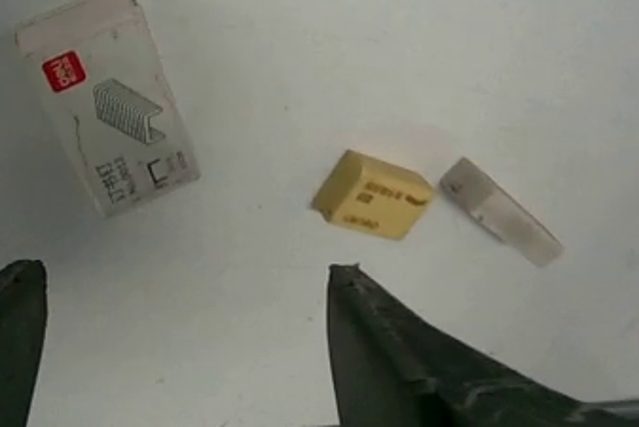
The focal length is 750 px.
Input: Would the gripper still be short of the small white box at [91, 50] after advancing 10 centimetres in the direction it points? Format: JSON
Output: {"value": false}
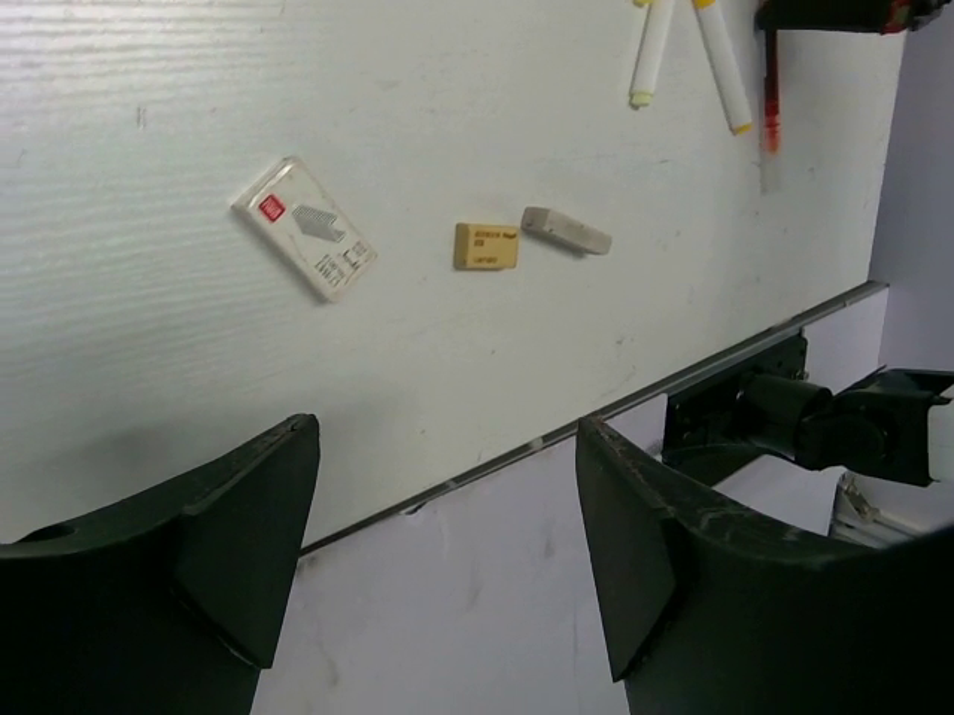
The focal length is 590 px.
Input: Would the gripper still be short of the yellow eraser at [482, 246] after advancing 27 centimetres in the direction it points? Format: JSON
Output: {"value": false}
